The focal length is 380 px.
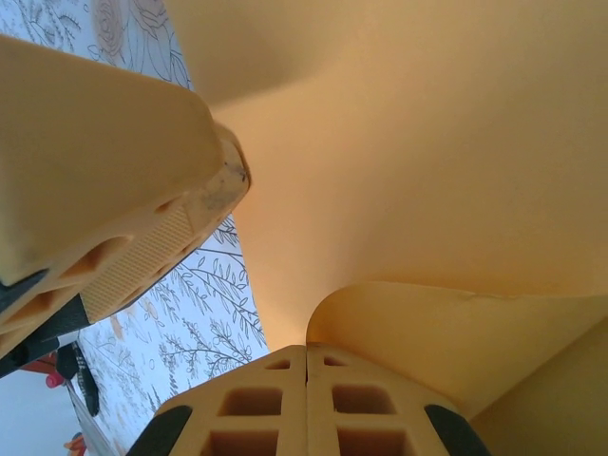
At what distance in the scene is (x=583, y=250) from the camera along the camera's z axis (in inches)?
2.12

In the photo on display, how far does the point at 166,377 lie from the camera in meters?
0.211

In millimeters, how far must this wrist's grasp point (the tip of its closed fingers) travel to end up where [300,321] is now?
15

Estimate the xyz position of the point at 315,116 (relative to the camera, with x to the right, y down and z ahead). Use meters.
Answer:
(0.002, -0.024, 0.082)

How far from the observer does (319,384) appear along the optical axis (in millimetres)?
71

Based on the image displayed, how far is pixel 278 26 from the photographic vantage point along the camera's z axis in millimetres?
82

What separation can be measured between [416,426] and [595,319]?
0.031 metres

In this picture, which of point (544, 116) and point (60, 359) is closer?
point (544, 116)

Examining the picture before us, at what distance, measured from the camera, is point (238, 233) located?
0.382ft

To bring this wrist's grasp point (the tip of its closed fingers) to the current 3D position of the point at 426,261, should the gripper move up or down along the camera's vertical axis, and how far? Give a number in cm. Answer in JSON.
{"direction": "up", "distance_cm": 2.7}

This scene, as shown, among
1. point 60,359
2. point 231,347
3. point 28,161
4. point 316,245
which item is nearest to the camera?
point 28,161

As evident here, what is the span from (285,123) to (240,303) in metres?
0.066

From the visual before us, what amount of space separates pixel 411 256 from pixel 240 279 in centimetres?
6.6

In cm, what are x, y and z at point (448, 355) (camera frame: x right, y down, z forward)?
(2.7, 2.4, 6.9)

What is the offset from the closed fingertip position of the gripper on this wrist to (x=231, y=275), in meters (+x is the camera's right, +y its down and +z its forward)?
(-0.026, -0.018, 0.034)

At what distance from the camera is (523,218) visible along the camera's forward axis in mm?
58

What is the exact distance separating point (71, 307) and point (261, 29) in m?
0.089

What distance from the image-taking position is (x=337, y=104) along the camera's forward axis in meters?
0.077

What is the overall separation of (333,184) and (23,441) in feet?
2.403

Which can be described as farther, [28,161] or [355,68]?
[355,68]

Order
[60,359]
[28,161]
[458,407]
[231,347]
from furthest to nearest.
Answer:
[60,359]
[231,347]
[458,407]
[28,161]

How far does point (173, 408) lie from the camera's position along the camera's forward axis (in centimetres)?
6.3

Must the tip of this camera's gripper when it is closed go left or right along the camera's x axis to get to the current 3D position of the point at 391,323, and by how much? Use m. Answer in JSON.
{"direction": "right", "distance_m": 0.017}

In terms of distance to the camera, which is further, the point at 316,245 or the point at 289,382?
the point at 316,245

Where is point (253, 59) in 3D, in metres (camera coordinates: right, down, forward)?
(-0.013, -0.041, 0.091)

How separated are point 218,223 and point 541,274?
84 millimetres

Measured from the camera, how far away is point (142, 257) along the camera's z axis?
0.338ft
